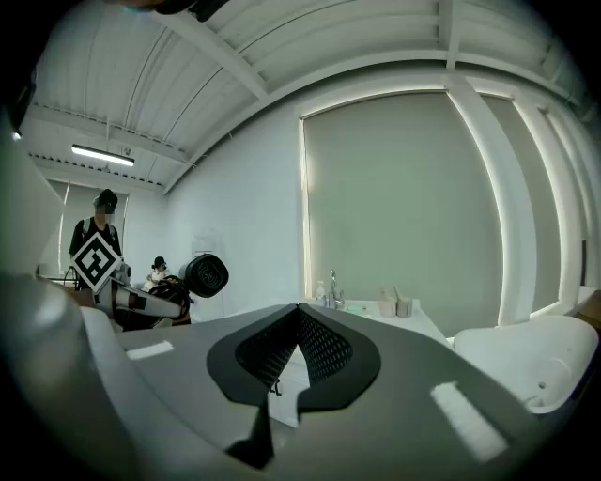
Does the spot at pixel [305, 131] appear closer to the camera than the spot at pixel [209, 225] in this picture? Answer yes or no.
Answer: yes
The spot at pixel [377, 277] is how far from the camera?
Answer: 0.86 m
How far is it from the spot at pixel [208, 199] over to the spot at pixel [235, 250]?
Answer: 0.93 m
Any idea how far the spot at pixel [377, 277] is from the spot at pixel [209, 225]?
Answer: 1.81 m
i need the depth for the spot at pixel [208, 199]
Answer: 1.65 m
